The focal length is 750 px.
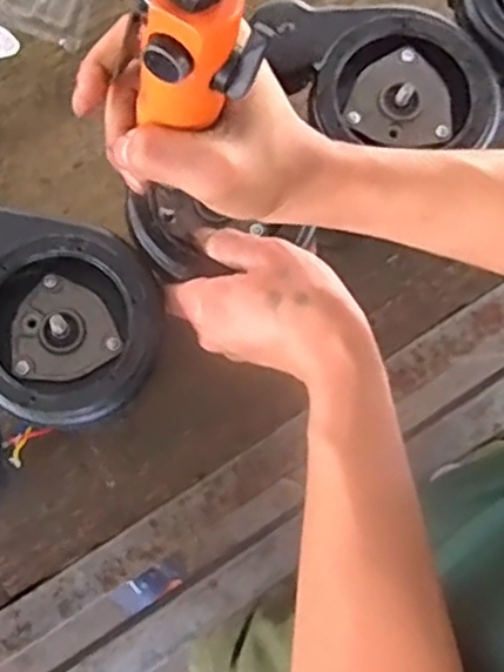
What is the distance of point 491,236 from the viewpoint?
0.375 meters

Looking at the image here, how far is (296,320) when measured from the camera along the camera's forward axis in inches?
16.04

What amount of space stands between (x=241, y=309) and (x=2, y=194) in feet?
1.063

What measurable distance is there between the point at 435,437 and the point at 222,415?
0.173 m

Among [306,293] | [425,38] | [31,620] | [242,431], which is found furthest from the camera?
[242,431]

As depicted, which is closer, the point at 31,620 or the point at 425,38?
the point at 425,38

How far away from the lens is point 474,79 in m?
0.499

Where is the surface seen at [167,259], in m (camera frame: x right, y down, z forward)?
(-0.053, -0.047, 0.448)

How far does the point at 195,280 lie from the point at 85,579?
0.280 meters

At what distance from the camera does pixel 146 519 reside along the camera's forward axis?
0.592 m

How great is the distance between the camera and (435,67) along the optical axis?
0.501 metres

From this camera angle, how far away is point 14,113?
64.6cm

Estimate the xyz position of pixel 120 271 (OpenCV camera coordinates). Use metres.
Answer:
(-0.080, -0.039, 0.441)

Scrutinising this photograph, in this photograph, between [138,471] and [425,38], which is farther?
[138,471]

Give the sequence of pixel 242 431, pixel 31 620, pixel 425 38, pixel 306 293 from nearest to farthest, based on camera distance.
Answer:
pixel 306 293, pixel 425 38, pixel 31 620, pixel 242 431

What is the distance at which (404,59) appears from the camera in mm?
499

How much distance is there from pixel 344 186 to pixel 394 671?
8.29 inches

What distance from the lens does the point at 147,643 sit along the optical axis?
0.567 metres

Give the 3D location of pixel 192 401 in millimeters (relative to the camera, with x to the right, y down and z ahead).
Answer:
(-52, 54, 619)

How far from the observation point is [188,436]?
61.8cm

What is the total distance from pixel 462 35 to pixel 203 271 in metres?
0.232

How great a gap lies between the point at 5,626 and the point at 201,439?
212 mm
